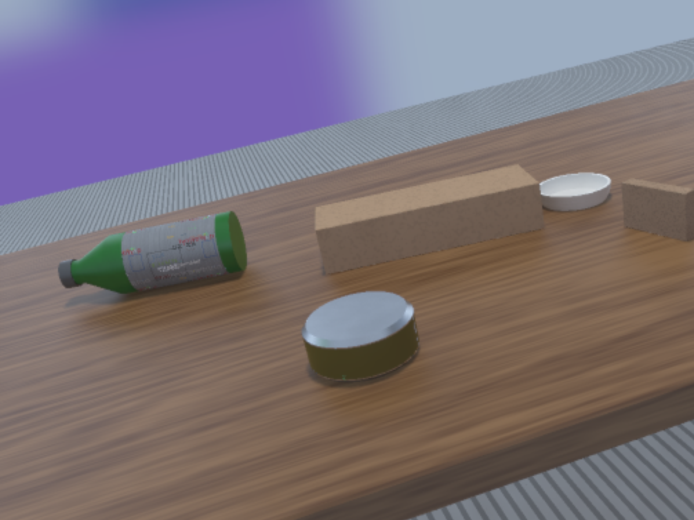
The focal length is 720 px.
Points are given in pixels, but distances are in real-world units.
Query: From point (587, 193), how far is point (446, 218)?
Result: 0.153 m
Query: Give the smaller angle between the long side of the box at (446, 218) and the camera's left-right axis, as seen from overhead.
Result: 2°
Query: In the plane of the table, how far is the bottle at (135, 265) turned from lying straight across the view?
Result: 0°
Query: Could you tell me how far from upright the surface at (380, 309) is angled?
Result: 90°
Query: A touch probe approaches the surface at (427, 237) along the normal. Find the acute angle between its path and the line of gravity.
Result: 90°
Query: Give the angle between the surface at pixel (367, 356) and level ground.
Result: 90°
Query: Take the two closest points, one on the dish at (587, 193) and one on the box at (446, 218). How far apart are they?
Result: 0.014 m
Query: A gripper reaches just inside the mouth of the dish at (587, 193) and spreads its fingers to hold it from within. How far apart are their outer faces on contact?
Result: 0.073 m
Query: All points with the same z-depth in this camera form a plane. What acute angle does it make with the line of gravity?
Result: 20°
